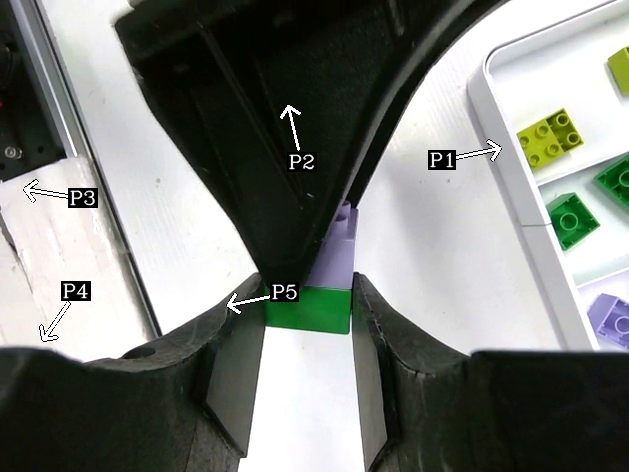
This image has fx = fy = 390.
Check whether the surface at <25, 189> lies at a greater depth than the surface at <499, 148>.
Yes

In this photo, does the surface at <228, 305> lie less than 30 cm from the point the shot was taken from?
Yes

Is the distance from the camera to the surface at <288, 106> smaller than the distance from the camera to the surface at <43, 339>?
Yes

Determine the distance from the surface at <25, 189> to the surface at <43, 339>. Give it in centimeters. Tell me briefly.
The straight-line distance between the surface at <25, 189> and the surface at <43, 339> is 14 cm.

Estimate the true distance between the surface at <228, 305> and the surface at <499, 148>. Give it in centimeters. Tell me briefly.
Measured point to point, the surface at <228, 305> and the surface at <499, 148> are 27 cm apart.

